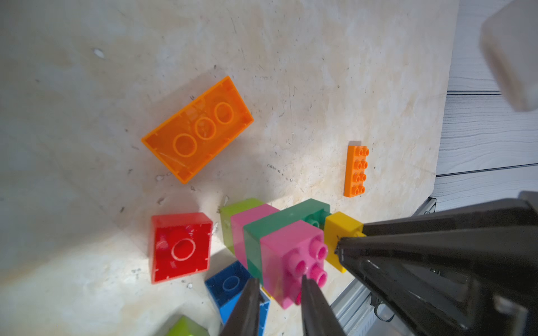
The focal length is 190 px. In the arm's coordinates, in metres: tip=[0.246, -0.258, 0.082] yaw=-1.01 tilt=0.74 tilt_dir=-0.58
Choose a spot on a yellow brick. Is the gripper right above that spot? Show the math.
Yellow brick: pixel (340, 225)
Going straight down, the gripper lands at: (275, 284)
Gap right in the picture ≈ 0.048 m
Gap up in the picture ≈ 0.017 m
Picture right, in the arm's axes = (cos(yaw), sin(yaw)) = (cos(-1.01), sin(-1.01)) = (0.532, -0.847)
Picture up, in the arm's axes = (-sin(yaw), cos(yaw)) = (0.847, 0.532)
Move = gap right * picture right + gap up * picture up = 0.048 * (0.532, -0.847) + 0.017 * (0.847, 0.532) = (0.040, -0.032) m
New position = tip + move = (0.246, -0.258) + (0.040, -0.032) = (0.286, -0.290) m
Distance to move = sqrt(0.040^2 + (-0.032)^2) = 0.051 m
Lined up (within 0.02 m)? 0.051 >= 0.02, so no
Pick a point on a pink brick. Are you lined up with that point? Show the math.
Pink brick: pixel (294, 249)
Going straight down, the gripper lands at: (275, 284)
Gap right in the picture ≈ 0.006 m
Gap up in the picture ≈ 0.019 m
Picture right, in the arm's axes = (cos(yaw), sin(yaw)) = (cos(-1.01), sin(-1.01)) = (0.532, -0.847)
Picture up, in the arm's axes = (-sin(yaw), cos(yaw)) = (0.847, 0.532)
Move = gap right * picture right + gap up * picture up = 0.006 * (0.532, -0.847) + 0.019 * (0.847, 0.532) = (0.019, 0.005) m
New position = tip + move = (0.246, -0.258) + (0.019, 0.005) = (0.265, -0.253) m
Distance to move = sqrt(0.019^2 + 0.005^2) = 0.01965 m
Lined up (within 0.02 m)? 0.01965 < 0.02, so yes
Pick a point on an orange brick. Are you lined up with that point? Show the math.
Orange brick: pixel (189, 139)
Going straight down, the gripper lands at: (275, 284)
Gap right in the picture ≈ -0.020 m
Gap up in the picture ≈ 0.067 m
Picture right, in the arm's axes = (cos(yaw), sin(yaw)) = (cos(-1.01), sin(-1.01)) = (0.532, -0.847)
Picture up, in the arm's axes = (-sin(yaw), cos(yaw)) = (0.847, 0.532)
Move = gap right * picture right + gap up * picture up = -0.020 * (0.532, -0.847) + 0.067 * (0.847, 0.532) = (0.046, 0.053) m
New position = tip + move = (0.246, -0.258) + (0.046, 0.053) = (0.292, -0.205) m
Distance to move = sqrt(0.046^2 + 0.053^2) = 0.070 m
Lined up (within 0.02 m)? 0.070 >= 0.02, so no
